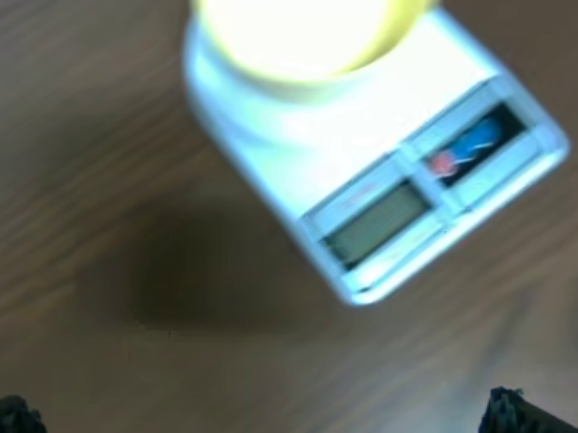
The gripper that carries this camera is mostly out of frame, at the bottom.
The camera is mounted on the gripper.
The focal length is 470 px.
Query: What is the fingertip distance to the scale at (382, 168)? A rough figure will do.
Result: 207 millimetres
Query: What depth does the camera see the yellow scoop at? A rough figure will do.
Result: 269 millimetres
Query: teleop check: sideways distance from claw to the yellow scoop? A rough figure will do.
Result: Right by 20 millimetres
